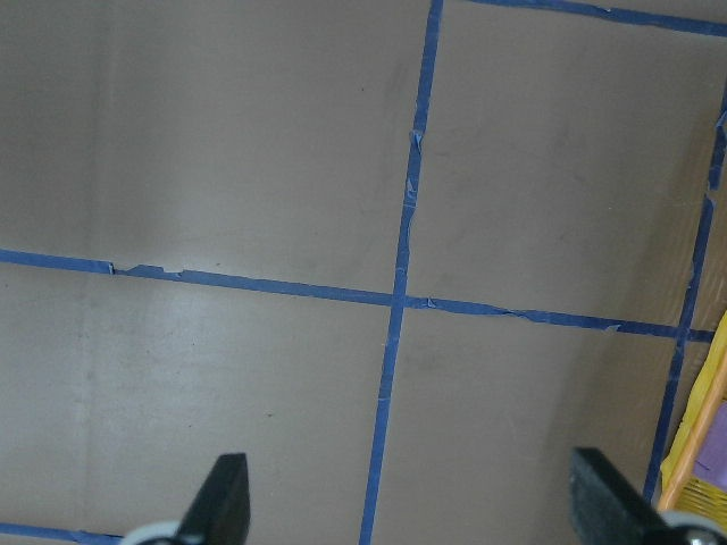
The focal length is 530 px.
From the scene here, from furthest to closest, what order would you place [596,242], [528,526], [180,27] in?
1. [528,526]
2. [596,242]
3. [180,27]

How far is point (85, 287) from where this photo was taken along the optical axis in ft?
1.381

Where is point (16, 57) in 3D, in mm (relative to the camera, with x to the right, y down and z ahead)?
(-269, -161, 396)

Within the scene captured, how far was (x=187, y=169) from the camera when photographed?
1.340ft

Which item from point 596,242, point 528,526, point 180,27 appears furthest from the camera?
point 528,526

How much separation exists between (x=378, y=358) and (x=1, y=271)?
12.24 inches

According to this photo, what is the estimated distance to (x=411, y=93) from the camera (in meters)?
0.402

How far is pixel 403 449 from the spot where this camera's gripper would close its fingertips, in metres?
0.297

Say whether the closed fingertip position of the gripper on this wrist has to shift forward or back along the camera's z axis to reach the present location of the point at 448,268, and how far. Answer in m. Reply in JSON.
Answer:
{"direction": "forward", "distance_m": 0.261}

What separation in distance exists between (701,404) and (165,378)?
411 millimetres

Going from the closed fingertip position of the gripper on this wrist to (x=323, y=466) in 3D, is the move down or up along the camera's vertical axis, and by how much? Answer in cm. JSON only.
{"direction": "down", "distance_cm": 10.7}

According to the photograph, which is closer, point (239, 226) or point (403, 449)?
point (239, 226)

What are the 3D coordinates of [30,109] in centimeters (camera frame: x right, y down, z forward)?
(-26.2, -12.3, 40.2)

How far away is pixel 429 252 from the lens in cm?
41.9

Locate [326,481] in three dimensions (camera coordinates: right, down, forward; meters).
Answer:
(-0.037, 0.181, 0.445)

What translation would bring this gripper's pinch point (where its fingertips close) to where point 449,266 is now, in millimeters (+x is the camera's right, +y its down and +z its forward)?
(52, -62, 261)

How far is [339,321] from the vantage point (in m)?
0.426

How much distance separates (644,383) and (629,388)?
0.013 metres

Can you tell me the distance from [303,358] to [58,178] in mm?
238

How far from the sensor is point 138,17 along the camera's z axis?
15.45 inches

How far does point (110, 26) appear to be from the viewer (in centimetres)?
39.3

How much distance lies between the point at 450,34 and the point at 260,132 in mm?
162

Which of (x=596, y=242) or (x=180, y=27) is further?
(x=596, y=242)

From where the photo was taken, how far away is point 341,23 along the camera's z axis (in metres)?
0.394

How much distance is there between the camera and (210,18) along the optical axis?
1.288 ft

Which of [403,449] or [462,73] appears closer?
[462,73]

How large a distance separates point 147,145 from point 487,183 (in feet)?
0.874
